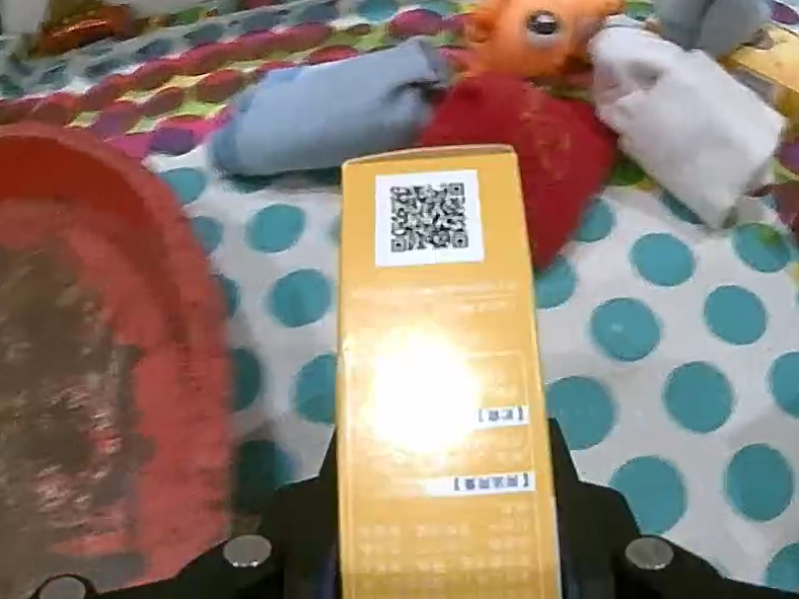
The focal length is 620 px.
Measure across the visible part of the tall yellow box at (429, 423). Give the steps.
Actual size ≈ 3.0 cm
Opposite edges: (338, 427), (545, 418)
Size in pixels = √((545 - 338)² + (427 - 418)²) = 207 px
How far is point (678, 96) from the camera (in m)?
0.205
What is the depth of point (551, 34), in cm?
23.7
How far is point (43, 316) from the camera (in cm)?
21.2
